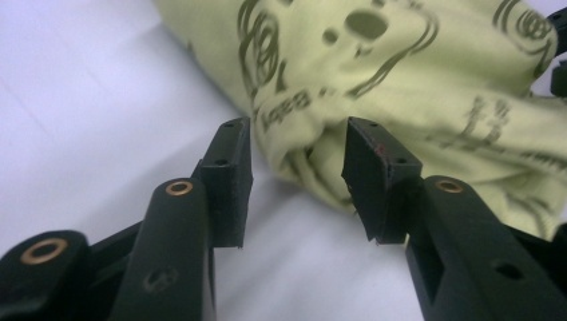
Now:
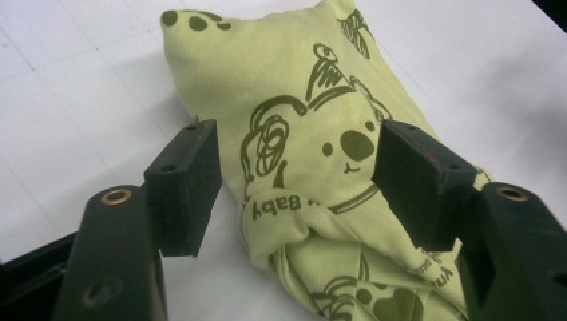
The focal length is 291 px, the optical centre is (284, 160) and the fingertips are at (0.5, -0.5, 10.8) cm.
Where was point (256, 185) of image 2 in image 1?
[260, 95]
